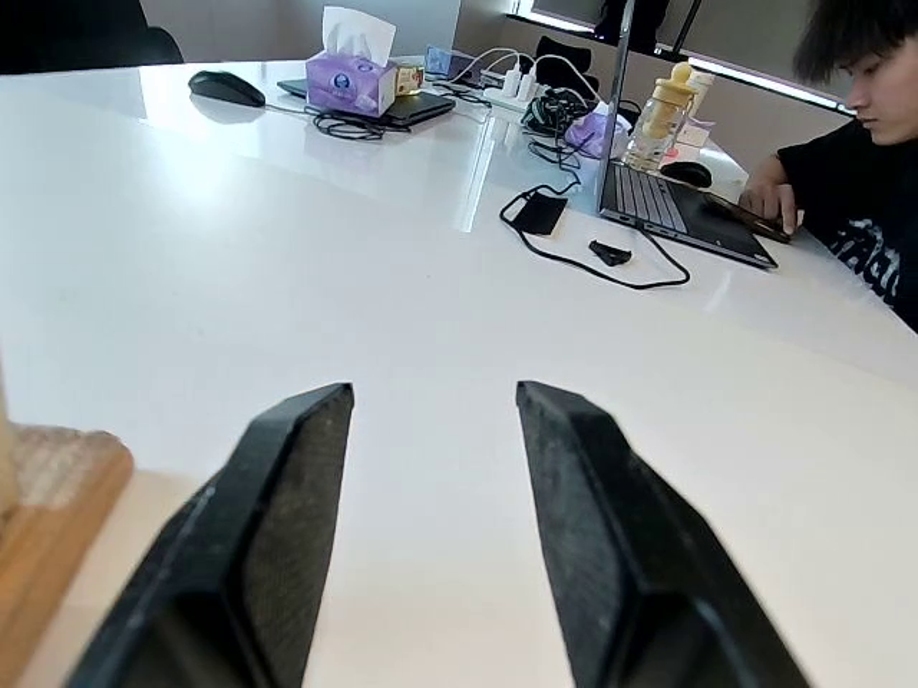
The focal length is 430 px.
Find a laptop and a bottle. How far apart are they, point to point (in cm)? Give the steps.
Laptop: pixel (416, 108), depth ≈ 74.2 cm
Bottle: pixel (657, 128), depth ≈ 78.8 cm
Offset across the image ≈ 43.2 cm
Depth offset = 78.8 − 74.2 = 4.6 cm
Total distance = √(offset across the image² + depth offset²) = √(43.2² + 4.6²) = 43.4 cm
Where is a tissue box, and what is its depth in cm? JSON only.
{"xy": [342, 82], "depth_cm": 63.3}
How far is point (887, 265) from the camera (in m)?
0.603
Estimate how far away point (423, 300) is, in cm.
33.3
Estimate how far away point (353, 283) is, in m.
0.327
